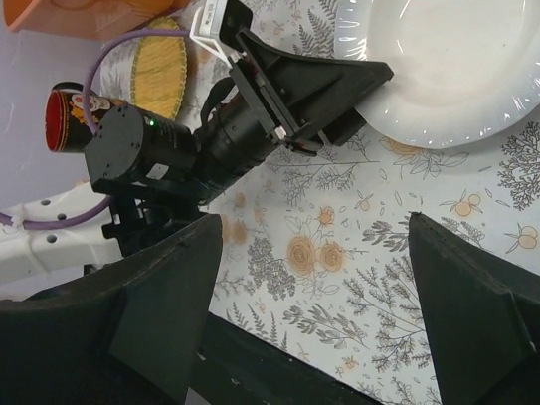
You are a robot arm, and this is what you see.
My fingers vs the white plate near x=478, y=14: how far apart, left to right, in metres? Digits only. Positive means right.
0.113

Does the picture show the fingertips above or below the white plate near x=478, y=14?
below

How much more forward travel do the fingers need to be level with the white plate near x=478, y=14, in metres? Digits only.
0.178

